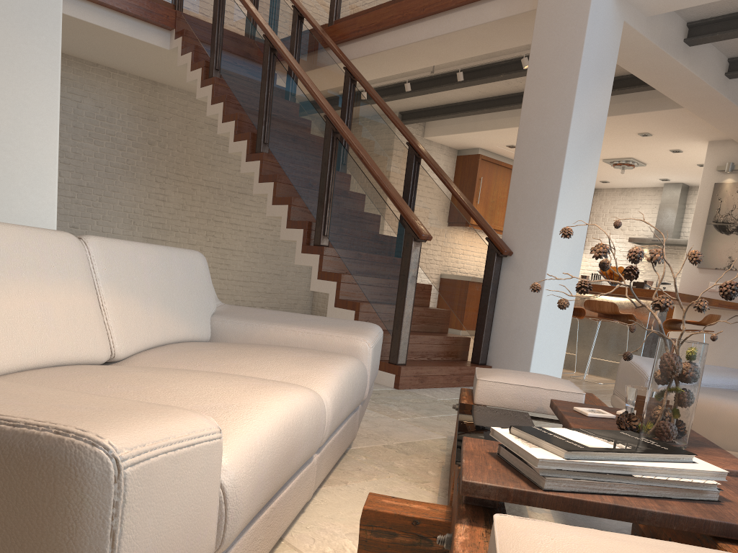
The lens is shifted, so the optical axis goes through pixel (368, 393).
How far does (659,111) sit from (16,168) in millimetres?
6569

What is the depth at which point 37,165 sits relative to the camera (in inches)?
90.5

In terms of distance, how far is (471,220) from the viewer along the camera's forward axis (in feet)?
31.4

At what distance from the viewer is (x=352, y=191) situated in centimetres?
466

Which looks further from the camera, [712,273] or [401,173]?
[712,273]

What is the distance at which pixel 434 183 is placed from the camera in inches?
206

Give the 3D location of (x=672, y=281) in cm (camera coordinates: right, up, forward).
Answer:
(511, 190, 1060)

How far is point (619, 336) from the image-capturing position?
6317 mm

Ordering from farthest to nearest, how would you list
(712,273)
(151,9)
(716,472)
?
1. (712,273)
2. (151,9)
3. (716,472)

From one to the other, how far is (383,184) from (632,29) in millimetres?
2241

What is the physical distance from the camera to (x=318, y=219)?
4908 mm

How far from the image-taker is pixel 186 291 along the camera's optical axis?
246 cm

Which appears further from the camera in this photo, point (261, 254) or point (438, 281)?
point (261, 254)

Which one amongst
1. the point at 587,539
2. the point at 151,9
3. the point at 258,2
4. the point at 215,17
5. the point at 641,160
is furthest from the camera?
the point at 641,160

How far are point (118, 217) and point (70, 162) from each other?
0.83 meters

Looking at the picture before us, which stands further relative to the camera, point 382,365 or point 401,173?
point 401,173

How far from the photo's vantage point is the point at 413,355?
4679mm

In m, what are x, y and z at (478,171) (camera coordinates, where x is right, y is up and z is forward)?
(1.65, 3.34, 9.44)

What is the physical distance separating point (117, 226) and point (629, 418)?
785 cm

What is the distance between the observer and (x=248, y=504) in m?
1.17

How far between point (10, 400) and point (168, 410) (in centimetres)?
21

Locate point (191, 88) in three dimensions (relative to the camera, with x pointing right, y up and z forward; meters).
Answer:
(-2.32, 3.98, 8.21)

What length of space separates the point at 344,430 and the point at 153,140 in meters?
7.31
